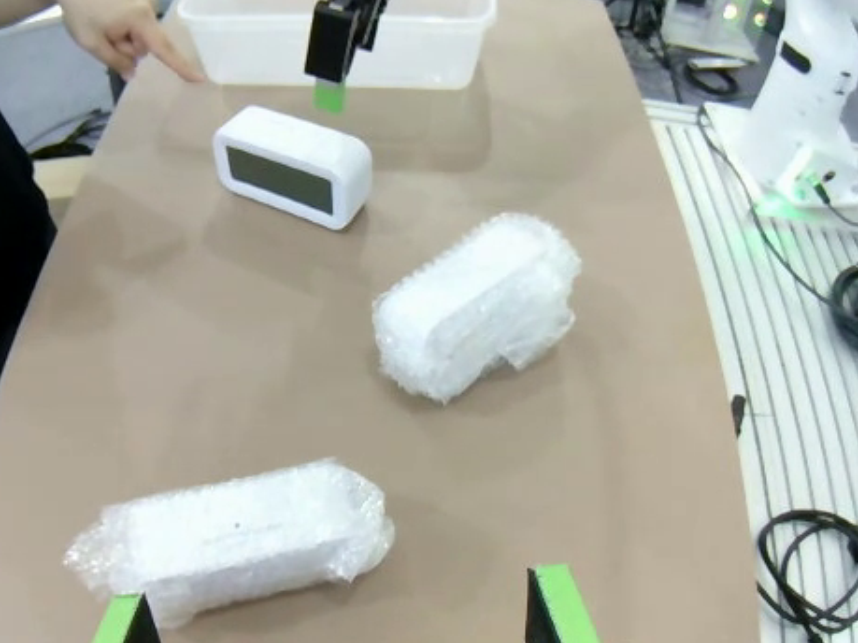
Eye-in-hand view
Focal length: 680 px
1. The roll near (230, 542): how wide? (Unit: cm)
7.2 centimetres
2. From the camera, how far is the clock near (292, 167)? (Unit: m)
0.540 metres
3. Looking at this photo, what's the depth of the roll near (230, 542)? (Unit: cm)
37.1 centimetres
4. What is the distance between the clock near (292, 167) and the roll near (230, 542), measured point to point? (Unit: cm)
32.4 centimetres
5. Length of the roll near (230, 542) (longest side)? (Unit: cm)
17.5 centimetres
